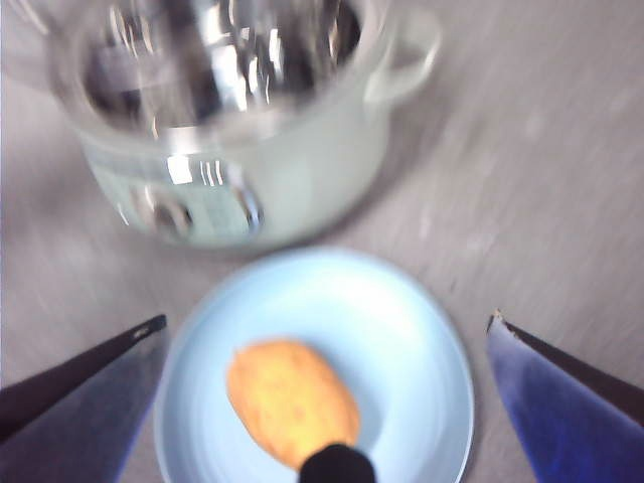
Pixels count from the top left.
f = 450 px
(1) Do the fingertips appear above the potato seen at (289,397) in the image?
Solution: yep
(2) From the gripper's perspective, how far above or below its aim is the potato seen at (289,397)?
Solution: down: 4.2 in
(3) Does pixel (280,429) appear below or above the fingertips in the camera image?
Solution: below
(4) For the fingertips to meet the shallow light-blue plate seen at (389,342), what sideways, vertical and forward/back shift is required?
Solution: right: 1.7 in, down: 4.4 in, forward: 6.3 in
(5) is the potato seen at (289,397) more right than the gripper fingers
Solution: nope
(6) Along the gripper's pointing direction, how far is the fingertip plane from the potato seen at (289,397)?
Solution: about 3.7 in
